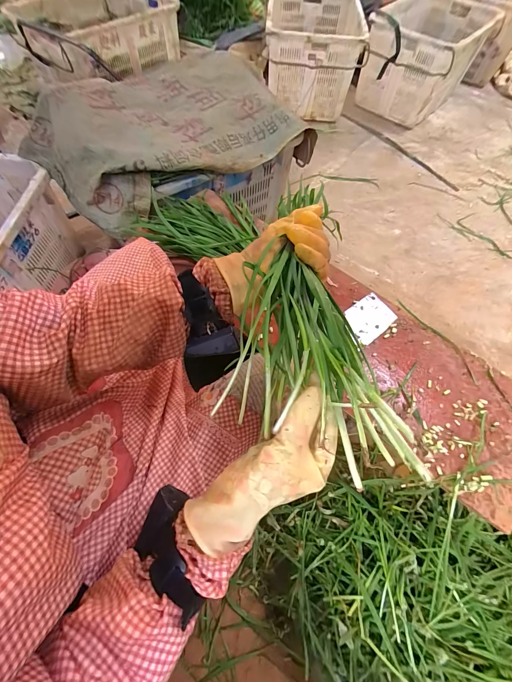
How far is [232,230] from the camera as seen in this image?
0.676 m

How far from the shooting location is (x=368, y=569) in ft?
1.810

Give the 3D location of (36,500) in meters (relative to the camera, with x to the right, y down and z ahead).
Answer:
(-0.186, 0.136, 0.247)

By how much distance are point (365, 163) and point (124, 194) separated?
1.281 meters

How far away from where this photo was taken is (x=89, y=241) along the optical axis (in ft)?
4.124

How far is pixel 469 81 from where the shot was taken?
187.7cm

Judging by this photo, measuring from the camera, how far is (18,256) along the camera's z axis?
76.4 cm

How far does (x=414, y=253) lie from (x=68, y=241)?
4.299 ft

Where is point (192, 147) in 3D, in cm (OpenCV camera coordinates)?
(-17.0, -52.1, 78.1)

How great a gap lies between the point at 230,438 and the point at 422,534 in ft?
1.547

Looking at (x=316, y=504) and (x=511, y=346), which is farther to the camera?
(x=511, y=346)

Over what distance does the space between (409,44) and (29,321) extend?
1.955 meters

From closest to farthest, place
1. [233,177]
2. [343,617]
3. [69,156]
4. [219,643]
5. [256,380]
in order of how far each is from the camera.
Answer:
[256,380]
[343,617]
[219,643]
[69,156]
[233,177]

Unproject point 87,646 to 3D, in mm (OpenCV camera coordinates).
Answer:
(-138, 249, 237)

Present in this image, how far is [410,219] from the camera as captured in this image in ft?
4.219

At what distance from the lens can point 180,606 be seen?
0.250m

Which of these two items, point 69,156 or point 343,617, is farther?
point 69,156

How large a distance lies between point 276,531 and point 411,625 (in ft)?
0.935

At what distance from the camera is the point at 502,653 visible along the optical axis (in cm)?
50.3

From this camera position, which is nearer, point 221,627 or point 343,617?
point 343,617

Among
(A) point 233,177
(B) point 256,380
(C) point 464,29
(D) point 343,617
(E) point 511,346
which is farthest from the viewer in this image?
(C) point 464,29

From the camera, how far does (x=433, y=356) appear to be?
588 millimetres

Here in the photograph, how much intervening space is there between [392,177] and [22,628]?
5.977ft
